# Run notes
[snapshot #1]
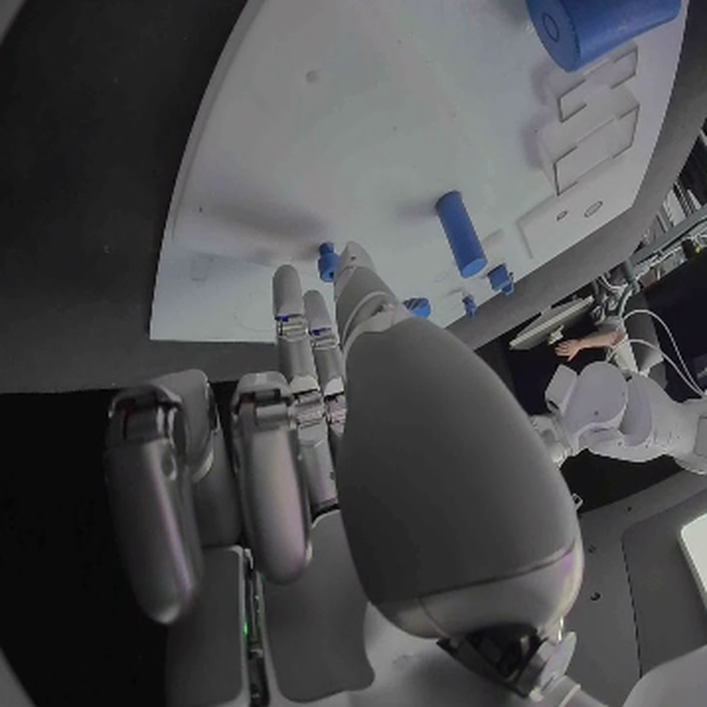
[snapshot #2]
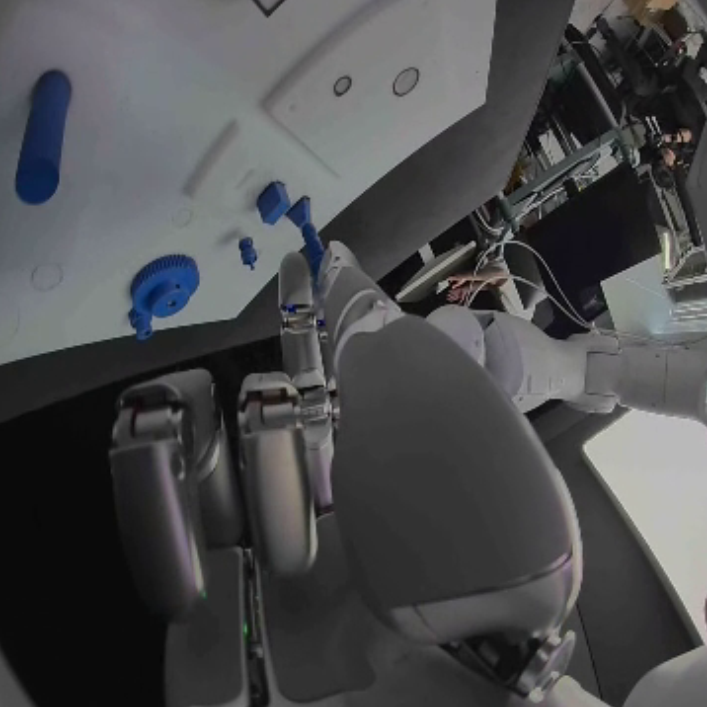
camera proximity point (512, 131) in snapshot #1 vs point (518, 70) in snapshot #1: point (518, 70) in snapshot #1
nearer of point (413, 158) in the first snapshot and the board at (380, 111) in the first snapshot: board at (380, 111) in the first snapshot
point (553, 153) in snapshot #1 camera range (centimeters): 10.7
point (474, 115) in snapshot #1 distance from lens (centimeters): 9.8
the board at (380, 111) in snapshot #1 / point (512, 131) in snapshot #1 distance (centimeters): 8.6
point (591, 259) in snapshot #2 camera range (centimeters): 91.3
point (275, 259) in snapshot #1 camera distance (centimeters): 14.1
